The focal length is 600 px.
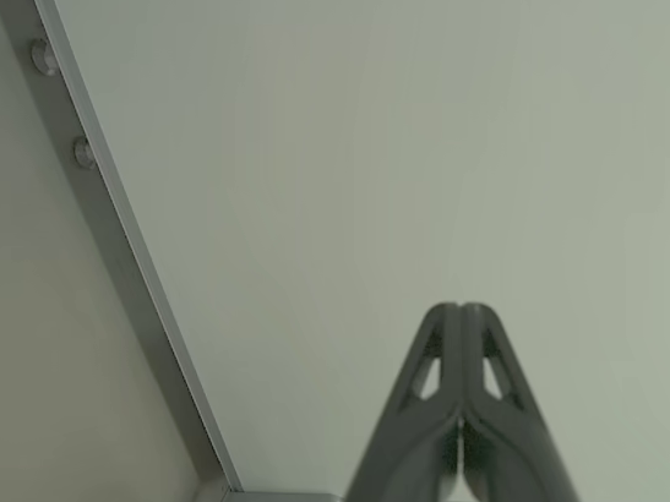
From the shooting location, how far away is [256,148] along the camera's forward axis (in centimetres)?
64.6

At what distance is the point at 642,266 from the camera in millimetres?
589

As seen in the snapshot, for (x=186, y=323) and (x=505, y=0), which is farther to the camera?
(x=186, y=323)

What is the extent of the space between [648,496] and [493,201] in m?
0.505

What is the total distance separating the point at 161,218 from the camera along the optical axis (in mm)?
721

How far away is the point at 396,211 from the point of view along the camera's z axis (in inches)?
25.20

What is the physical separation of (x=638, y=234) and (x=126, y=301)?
0.646 metres

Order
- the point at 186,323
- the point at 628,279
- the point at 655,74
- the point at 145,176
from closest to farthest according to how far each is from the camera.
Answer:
the point at 655,74 < the point at 628,279 < the point at 145,176 < the point at 186,323

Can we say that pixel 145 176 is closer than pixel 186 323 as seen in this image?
Yes

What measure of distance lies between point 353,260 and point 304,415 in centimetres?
26.8

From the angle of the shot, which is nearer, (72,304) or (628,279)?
(628,279)

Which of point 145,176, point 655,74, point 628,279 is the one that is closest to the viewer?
point 655,74

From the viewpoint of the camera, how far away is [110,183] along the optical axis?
71.4 centimetres

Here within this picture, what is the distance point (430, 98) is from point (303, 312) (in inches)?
12.05

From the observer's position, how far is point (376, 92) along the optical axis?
1.914 ft

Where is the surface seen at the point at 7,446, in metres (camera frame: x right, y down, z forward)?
(-0.327, 0.198, 0.647)

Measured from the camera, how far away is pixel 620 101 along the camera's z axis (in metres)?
0.517

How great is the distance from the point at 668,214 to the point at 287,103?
398 millimetres

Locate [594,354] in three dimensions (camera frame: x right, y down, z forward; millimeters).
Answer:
(309, 122, 662)

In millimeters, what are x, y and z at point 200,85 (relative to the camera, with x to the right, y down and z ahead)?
(-128, -164, 628)

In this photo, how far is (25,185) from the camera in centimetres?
69.1

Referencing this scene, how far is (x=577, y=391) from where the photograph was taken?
694 millimetres

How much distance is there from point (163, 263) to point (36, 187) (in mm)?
152
